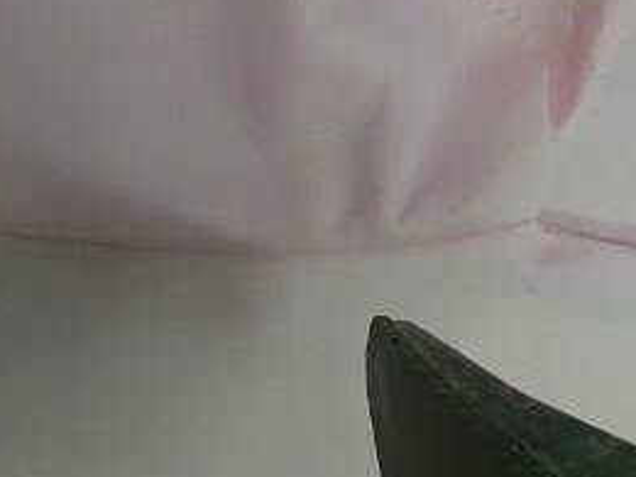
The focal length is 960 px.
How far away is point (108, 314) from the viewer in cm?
16.8

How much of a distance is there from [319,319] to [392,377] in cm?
4.9

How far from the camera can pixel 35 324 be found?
0.163 meters

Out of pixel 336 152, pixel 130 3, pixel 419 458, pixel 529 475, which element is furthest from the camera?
pixel 336 152

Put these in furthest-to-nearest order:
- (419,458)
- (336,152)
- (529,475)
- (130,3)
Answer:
(336,152) → (130,3) → (419,458) → (529,475)

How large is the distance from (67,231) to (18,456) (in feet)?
0.140

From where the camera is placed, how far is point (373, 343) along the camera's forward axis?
0.580 feet

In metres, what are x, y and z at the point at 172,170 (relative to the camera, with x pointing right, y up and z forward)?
(-0.026, 0.012, 0.166)

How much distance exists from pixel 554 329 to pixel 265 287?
0.218ft

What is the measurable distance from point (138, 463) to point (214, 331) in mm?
29

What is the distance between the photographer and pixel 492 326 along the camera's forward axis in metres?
0.203

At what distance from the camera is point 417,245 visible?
0.624 ft

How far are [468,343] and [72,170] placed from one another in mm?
90

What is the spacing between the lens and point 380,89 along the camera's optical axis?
7.01 inches

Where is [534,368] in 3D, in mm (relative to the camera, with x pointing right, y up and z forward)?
(45, -27, 210)

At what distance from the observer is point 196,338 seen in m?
0.176

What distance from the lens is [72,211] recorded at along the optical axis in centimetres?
16.0

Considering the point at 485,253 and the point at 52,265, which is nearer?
the point at 52,265

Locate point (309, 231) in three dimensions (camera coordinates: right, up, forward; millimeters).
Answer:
(-2, 1, 180)

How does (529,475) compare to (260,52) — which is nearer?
(529,475)

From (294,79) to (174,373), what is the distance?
58 mm

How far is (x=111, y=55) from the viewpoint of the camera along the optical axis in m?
0.156

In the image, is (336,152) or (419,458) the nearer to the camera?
(419,458)
